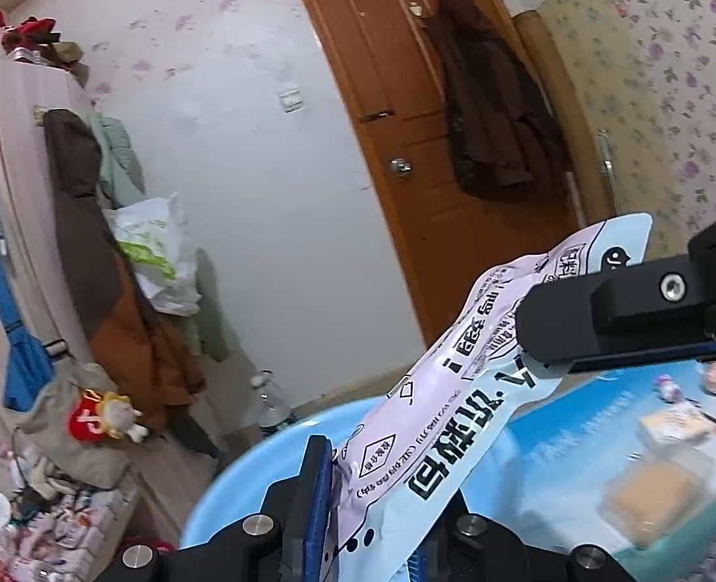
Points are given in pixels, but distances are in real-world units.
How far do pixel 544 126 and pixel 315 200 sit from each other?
993 millimetres

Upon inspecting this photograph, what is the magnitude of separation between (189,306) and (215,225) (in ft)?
1.718

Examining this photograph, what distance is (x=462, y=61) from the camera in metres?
1.411

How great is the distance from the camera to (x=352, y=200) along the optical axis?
1.597 metres

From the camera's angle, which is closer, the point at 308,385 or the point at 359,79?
the point at 359,79

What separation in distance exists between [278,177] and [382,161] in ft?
1.388

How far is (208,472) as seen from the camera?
1323 mm

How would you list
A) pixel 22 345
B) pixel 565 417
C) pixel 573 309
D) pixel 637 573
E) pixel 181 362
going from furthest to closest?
pixel 181 362, pixel 22 345, pixel 565 417, pixel 637 573, pixel 573 309

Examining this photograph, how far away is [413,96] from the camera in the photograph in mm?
1534

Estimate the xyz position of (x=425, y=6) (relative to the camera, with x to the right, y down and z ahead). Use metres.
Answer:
(0.288, -1.293, 1.434)

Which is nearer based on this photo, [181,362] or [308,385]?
[181,362]

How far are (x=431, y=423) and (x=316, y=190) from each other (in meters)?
1.553

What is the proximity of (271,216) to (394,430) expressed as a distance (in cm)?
154.9

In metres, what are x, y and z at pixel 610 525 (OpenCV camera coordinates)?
(0.199, 0.175, 0.224)

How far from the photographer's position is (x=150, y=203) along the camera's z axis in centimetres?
111.9

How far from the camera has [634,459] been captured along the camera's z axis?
0.276m

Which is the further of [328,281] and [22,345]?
[328,281]

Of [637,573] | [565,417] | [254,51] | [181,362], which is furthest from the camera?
[254,51]

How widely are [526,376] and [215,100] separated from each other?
170.2cm

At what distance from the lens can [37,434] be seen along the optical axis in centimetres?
69.9

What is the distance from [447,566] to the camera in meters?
0.065

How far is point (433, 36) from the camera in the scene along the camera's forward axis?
4.710ft

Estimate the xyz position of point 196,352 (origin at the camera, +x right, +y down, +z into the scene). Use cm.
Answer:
(-54.2, 19.5, 124.3)
